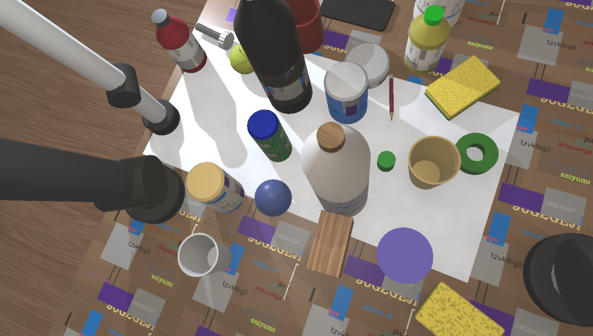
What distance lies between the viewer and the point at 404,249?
2.187 feet

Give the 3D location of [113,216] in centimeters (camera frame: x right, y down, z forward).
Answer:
(-36.1, 9.6, 77.3)

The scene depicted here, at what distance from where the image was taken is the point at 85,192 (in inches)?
20.70

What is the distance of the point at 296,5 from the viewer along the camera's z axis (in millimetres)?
769

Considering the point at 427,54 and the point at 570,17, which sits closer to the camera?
the point at 427,54

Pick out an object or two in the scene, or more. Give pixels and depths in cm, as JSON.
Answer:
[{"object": "mug", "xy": [311, 29], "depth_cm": 73.2}, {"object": "cup", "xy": [433, 162], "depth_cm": 69.7}, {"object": "bottle", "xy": [338, 167], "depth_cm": 45.0}, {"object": "can", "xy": [346, 92], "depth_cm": 64.6}]

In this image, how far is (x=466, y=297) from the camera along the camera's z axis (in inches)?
25.02

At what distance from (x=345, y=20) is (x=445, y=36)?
224mm

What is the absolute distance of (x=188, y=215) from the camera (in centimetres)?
74.9

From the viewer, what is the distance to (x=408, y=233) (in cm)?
67.3

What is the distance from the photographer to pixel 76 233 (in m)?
1.472

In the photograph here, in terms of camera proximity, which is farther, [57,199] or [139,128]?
[139,128]

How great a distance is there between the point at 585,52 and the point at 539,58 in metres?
0.078

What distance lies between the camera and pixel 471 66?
71.1 cm

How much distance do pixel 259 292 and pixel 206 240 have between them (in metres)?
0.130

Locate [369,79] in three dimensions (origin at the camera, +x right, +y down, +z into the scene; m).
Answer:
(0.135, -0.164, 0.727)

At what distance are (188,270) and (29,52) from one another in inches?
65.05

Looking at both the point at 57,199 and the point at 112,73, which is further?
the point at 112,73
